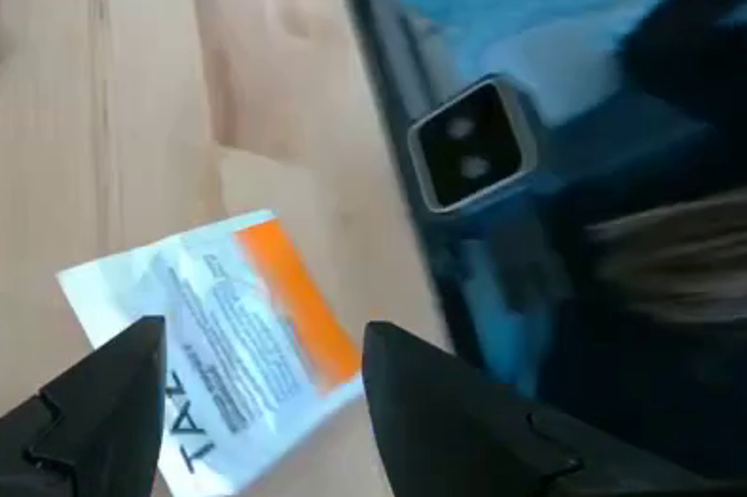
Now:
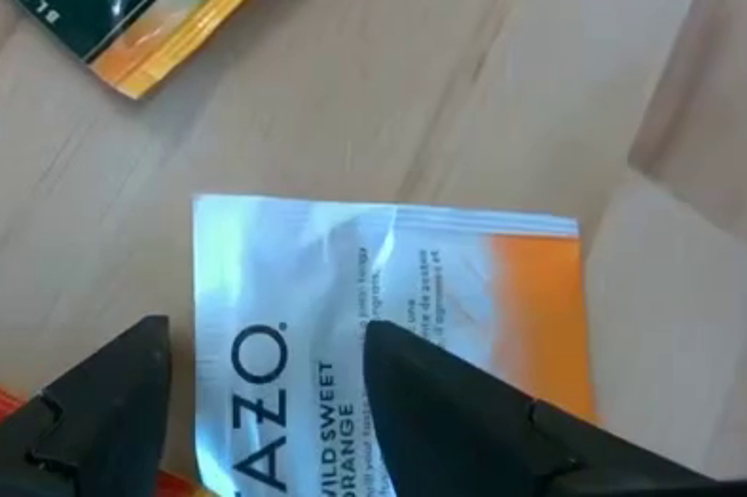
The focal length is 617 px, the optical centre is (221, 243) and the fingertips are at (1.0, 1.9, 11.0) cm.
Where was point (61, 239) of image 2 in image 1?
out of view
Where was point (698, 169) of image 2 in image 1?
[253, 134]
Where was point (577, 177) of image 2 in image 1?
[191, 165]
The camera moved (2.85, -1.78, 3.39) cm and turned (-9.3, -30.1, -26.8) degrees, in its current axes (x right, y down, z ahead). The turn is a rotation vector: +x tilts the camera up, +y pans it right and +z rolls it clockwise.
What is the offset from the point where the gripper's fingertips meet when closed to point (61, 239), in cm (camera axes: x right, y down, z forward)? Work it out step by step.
In image 1: out of view, so can't triangulate
Depth ≈ 10.1 cm
Right of the camera = (x − centre x) × depth ÷ focal length = (61 − 221) × 10.1 ÷ 617 = -2.6 cm
Down from the camera = (y − centre y) × depth ÷ focal length = (239 − 243) × 10.1 ÷ 617 = -0.1 cm
Offset = (right, down, depth) − fingertips = (-2.6, -0.1, 10.1) − (1.0, 1.9, 11.0) = (-3.6, -2.0, -0.9) cm
Between the fingers? no
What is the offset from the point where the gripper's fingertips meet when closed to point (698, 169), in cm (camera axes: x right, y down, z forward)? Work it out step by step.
In image 1: (253, 134)
Lens distortion: small
With the camera's turn undone = (253, 134) rotated by (9.3, 30.1, 26.8) degrees = (712, 115)
Parallax in y = 115 − 169 = -54 px
Pixels from centre = 115 − 243 = -128 px
Depth = (focal length × move down − pixels from centre × move ahead) ÷ parallax = (617 × (-1.78) − (-128) × 3.39) ÷ (-54) = (-1098.26 − (-433.92)) ÷ (-54) = -664.34 ÷ (-54) = 12.3 cm
Right of the camera ≈ 9.7 cm
Down from the camera ≈ -1.5 cm
Offset = (right, down, depth) − fingertips = (9.7, -1.5, 12.3) − (1.0, 1.9, 11.0) = (8.7, -3.4, 1.3) cm
Between the fingers? no
